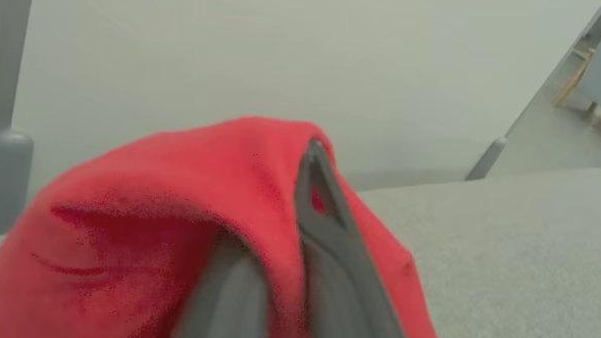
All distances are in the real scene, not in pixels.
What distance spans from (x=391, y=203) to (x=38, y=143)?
37.7 centimetres

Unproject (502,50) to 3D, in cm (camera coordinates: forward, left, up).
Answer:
(86.8, -35.0, 20.6)

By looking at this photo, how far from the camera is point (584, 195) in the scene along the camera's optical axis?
671 millimetres

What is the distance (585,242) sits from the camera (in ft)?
1.79

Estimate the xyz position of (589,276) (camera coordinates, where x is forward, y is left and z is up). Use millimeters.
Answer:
(489, -267, -98)

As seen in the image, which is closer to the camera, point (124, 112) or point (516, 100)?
point (124, 112)

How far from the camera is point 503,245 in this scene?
0.47m

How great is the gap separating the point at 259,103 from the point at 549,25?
22.49 inches

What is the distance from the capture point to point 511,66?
91.6 centimetres

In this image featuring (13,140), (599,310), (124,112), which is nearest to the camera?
(599,310)

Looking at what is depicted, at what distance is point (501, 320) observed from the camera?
0.39m

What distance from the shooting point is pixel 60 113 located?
516 mm

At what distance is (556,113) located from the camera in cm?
238.7

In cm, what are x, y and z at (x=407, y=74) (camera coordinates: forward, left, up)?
(77.6, -16.6, 14.8)

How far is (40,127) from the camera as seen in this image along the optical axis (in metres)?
0.52

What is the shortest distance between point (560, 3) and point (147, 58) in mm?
721

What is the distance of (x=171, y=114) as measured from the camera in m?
0.59

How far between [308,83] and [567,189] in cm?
36.3

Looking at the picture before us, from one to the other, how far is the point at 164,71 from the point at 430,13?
1.279ft

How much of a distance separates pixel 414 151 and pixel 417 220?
0.49 metres

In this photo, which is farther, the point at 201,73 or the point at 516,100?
the point at 516,100

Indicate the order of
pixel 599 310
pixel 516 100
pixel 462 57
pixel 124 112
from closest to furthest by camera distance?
pixel 599 310, pixel 124 112, pixel 462 57, pixel 516 100
